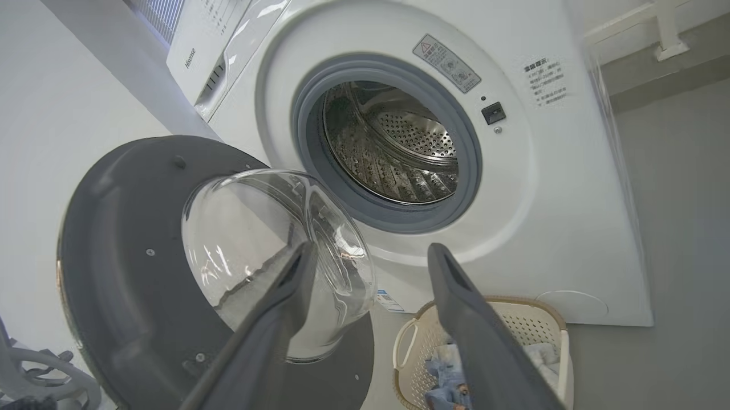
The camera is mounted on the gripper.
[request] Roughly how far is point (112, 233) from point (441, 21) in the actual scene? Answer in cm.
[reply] 35.3 cm
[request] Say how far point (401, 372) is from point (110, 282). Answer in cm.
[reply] 47.9 cm
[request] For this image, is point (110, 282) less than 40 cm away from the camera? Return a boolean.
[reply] true
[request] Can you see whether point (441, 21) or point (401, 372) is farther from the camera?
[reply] point (401, 372)
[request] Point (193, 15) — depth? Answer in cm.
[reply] 39.4 cm
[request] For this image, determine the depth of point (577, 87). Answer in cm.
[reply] 25.1 cm
